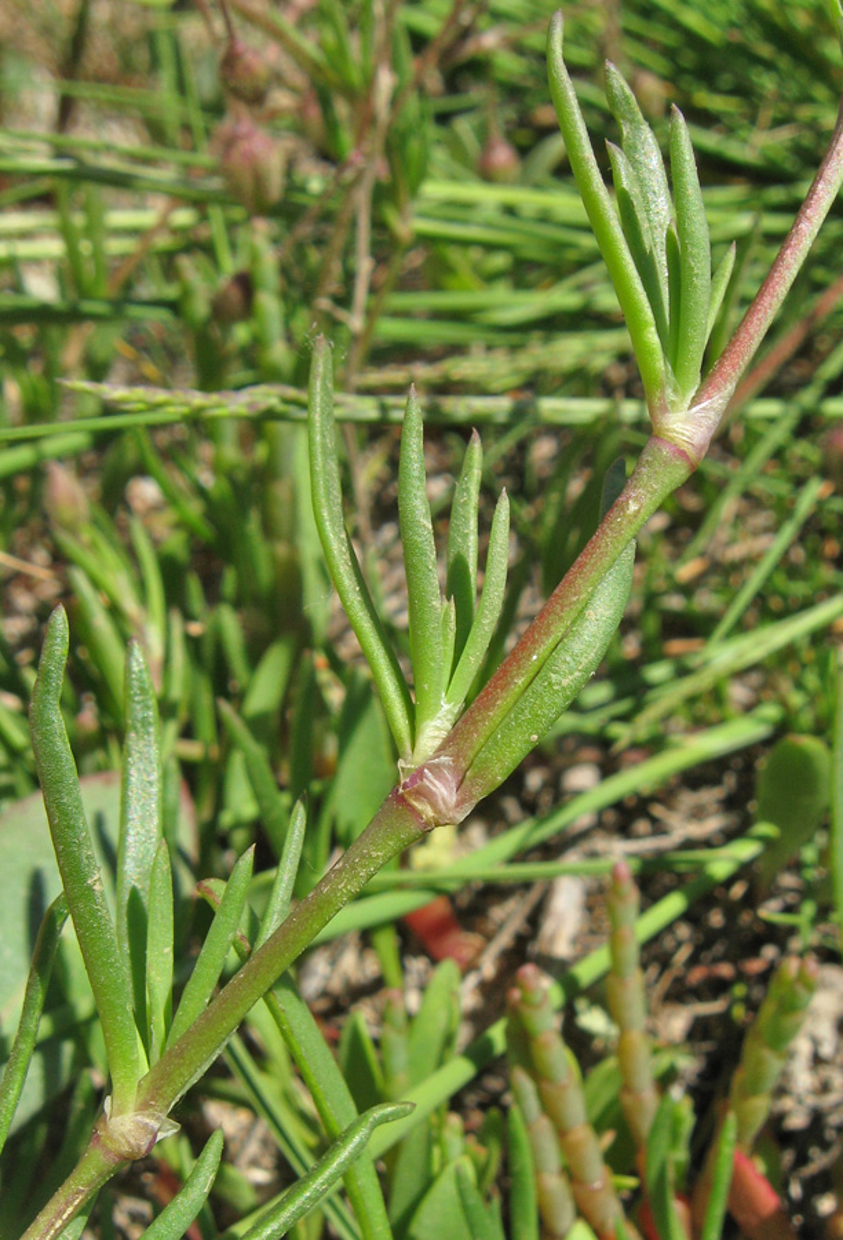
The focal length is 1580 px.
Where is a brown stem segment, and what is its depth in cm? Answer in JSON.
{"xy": [569, 598], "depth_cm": 7.4}
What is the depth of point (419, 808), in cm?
7.3
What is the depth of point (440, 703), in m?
0.076
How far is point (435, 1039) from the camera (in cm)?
10.8
